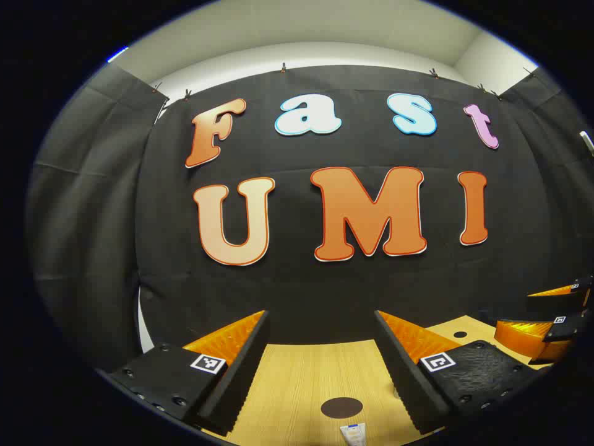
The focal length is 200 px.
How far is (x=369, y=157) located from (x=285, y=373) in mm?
990

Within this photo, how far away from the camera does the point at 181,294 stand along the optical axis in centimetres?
79.2

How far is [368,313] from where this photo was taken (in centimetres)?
72.9

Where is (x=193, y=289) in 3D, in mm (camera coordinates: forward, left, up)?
(793, 493, -345)

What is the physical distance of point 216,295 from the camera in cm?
78.6

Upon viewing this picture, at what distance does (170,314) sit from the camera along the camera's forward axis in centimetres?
77.6

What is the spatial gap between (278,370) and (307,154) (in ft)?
3.09

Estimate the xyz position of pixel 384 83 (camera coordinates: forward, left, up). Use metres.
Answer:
(0.745, -0.443, 0.873)

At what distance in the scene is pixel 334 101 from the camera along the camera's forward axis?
763 mm

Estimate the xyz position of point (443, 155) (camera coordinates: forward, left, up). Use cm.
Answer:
(70.4, -69.0, 38.0)

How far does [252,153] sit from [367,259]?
68.6cm

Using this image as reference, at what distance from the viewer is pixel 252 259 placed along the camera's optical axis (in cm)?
75.5

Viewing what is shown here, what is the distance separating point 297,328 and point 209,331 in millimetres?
451

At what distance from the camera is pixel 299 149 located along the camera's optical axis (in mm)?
762

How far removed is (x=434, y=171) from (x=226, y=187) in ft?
3.01

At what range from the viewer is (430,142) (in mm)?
711

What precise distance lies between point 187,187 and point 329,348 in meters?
1.01

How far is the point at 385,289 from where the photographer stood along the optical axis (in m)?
0.73
